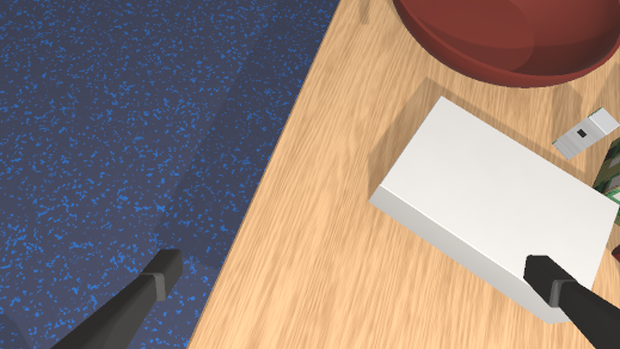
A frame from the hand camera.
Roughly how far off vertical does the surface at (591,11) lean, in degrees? 33 deg
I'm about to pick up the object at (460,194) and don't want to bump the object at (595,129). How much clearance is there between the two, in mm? 49mm
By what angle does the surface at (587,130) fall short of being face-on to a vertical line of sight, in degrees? 90 deg
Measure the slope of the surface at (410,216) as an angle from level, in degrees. 90 deg
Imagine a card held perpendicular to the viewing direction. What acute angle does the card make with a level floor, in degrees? 25 deg
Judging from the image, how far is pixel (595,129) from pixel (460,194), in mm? 152mm
